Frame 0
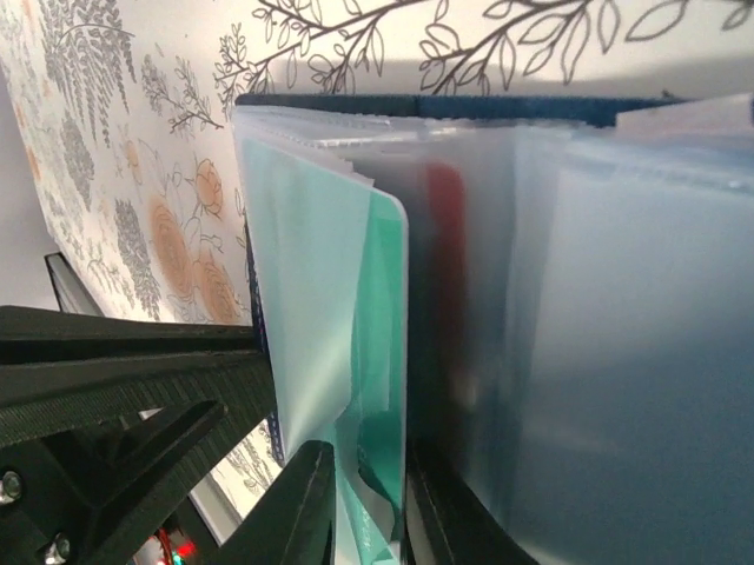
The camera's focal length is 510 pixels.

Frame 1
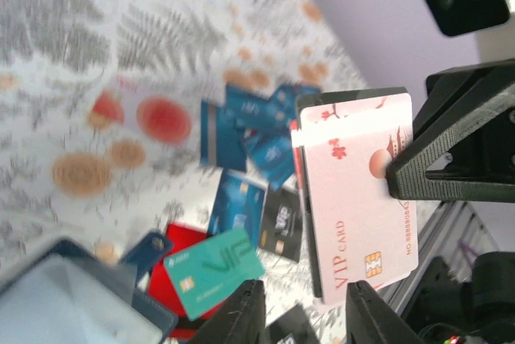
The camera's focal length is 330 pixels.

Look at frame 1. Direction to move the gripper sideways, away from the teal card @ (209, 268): right.
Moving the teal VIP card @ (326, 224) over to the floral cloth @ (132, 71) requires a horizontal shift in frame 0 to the left.
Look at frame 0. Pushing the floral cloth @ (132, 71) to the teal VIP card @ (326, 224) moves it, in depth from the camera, closer
